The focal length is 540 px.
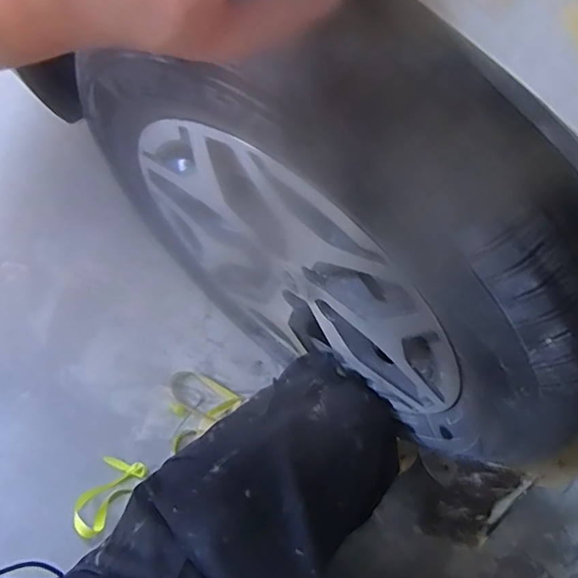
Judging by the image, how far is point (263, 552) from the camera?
540 mm

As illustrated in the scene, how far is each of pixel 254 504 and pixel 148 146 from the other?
0.406 m

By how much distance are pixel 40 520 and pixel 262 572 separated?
52.8 centimetres

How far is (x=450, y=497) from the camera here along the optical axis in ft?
2.427

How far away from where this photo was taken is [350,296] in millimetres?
566

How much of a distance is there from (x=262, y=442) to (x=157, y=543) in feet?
0.480

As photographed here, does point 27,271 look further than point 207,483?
Yes

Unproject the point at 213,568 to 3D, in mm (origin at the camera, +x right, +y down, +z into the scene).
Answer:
(-71, 265, 514)

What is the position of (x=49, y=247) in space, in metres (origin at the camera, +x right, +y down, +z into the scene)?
(-0.481, -0.084, 1.105)

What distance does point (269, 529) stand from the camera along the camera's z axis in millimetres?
557

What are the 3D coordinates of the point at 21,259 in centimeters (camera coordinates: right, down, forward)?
(-53.5, -6.0, 110.4)

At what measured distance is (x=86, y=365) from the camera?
99.8 centimetres

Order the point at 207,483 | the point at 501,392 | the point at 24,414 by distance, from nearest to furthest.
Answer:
the point at 501,392
the point at 207,483
the point at 24,414

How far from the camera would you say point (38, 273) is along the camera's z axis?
3.556ft

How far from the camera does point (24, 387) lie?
0.990 metres

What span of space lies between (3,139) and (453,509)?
1.220m

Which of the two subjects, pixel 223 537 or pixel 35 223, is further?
pixel 35 223

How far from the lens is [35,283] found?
1.072 metres

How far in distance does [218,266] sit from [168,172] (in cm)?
16.9

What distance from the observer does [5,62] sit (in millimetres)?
282

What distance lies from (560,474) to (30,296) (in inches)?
39.25

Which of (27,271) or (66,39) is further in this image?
(27,271)

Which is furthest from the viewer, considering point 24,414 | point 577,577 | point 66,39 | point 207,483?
point 24,414
